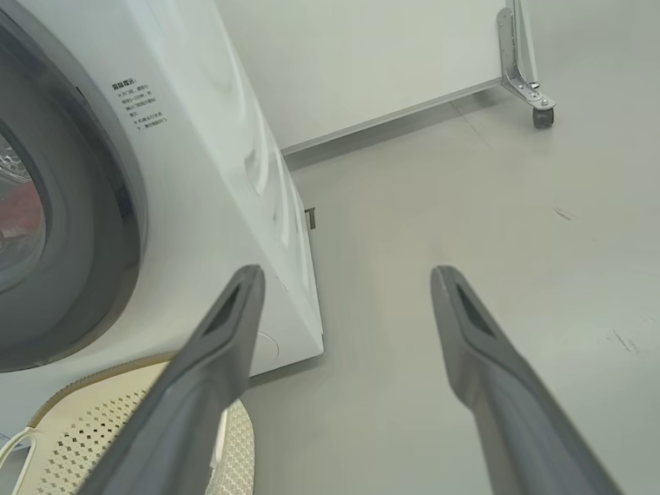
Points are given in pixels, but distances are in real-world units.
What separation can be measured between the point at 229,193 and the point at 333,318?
1.111ft

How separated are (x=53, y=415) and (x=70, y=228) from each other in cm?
29.6

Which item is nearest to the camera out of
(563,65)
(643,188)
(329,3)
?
(643,188)

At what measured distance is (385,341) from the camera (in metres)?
0.644

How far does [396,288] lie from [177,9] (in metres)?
0.494

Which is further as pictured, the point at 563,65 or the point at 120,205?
the point at 563,65

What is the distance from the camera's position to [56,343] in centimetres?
46.7

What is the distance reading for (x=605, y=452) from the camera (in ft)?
1.463

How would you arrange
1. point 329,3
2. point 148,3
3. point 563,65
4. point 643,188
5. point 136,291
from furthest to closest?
point 563,65, point 329,3, point 643,188, point 136,291, point 148,3

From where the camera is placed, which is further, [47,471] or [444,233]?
[444,233]

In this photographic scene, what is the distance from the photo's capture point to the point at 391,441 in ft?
1.714

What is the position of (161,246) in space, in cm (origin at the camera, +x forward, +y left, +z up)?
(46.3, 18.3, 0.2)

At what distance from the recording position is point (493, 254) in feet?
2.346

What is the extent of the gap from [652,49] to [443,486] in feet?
3.912

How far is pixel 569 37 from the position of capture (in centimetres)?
126.7

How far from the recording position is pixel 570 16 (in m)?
1.382

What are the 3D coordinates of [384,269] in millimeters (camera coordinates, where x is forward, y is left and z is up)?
(761, -96, -39)

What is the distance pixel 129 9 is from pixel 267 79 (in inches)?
25.34

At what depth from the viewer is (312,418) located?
1.896 feet

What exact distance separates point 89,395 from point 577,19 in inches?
63.84

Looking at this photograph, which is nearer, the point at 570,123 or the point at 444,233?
the point at 444,233

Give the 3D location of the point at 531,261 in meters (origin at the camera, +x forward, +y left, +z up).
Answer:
(0.684, -0.322, -0.023)

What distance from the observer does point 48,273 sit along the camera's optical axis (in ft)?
1.440
